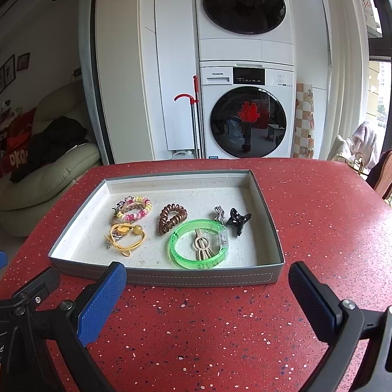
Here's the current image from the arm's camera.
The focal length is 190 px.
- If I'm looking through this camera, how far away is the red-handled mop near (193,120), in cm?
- 99.6cm from the camera.
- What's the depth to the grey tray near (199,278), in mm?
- That's 180mm.
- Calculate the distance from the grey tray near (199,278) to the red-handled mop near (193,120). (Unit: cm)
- Best guess: 95.4cm.
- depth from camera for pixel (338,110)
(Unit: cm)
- Roughly 83.1cm from the viewpoint.
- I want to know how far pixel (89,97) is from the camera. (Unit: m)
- Maybe 0.880m.
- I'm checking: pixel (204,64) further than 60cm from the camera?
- Yes
